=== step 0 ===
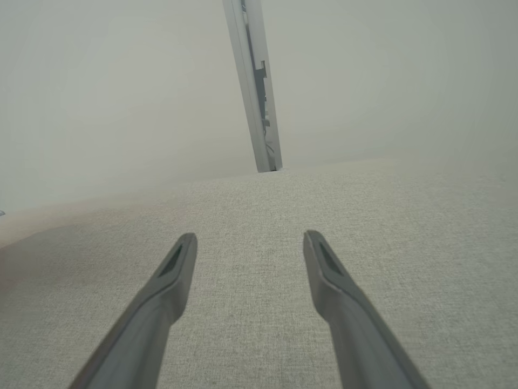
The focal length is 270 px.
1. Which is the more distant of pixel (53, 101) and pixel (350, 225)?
pixel (53, 101)
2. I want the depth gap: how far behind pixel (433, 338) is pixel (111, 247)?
142 mm
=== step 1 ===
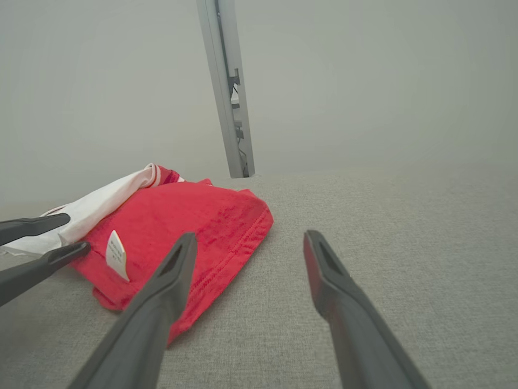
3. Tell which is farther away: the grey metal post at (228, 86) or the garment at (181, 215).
the grey metal post
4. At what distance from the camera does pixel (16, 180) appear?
752 mm
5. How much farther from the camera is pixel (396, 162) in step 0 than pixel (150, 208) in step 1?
145 mm
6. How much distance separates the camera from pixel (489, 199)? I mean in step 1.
296 mm
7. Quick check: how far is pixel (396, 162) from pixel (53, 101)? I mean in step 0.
810 mm
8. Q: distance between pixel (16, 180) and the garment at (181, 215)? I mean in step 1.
844 mm
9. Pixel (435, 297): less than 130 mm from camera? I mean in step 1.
no
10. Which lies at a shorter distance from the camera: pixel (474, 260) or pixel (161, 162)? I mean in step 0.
pixel (474, 260)
